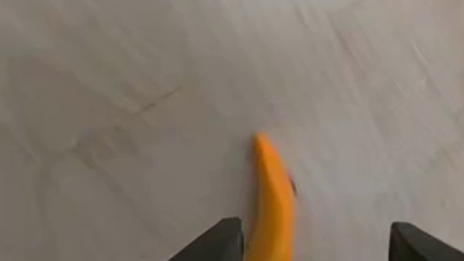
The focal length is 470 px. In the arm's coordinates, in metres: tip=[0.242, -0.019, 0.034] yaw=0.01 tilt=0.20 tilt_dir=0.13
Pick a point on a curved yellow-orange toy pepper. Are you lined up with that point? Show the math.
Curved yellow-orange toy pepper: pixel (268, 255)
Spot straight below the gripper: (286, 177)
Gap right in the picture ≈ -0.006 m
Gap up in the picture ≈ -0.026 m
Picture right, in the arm's axes = (cos(yaw), sin(yaw)) = (cos(0.01), sin(0.01)) = (1.000, 0.010)
Picture up, in the arm's axes = (-sin(yaw), cos(yaw)) = (-0.010, 1.000)
Move = gap right * picture right + gap up * picture up = -0.006 * (1.000, 0.010) + (-0.026) * (-0.010, 1.000) = (-0.006, -0.026) m
Target = tip + move = (0.242, -0.019) + (-0.006, -0.026) = (0.236, -0.045) m
Distance to move = sqrt((-0.006)^2 + (-0.026)^2) = 0.027 m
Lined up (within 0.02 m)? 0.027 >= 0.02, so no
